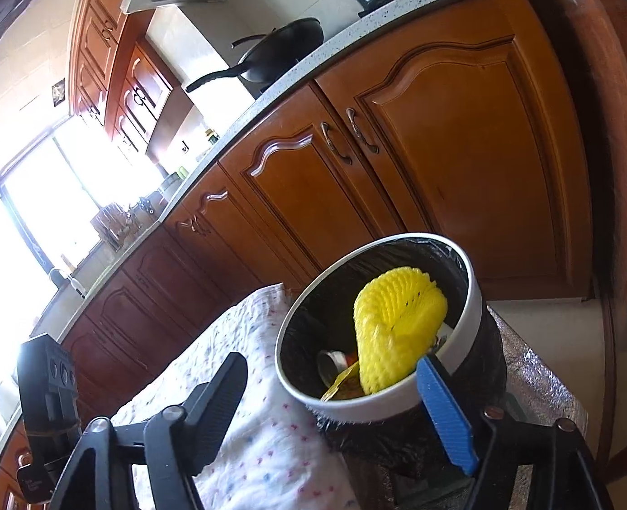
Input: what depth is the wok at
Output: approximately 65.4 cm
Input: Give a pixel on the bin, and its distance along the optical axis in cm.
Output: (368,411), 15.8 cm
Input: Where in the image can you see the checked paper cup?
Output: No checked paper cup in view, so I can't say.
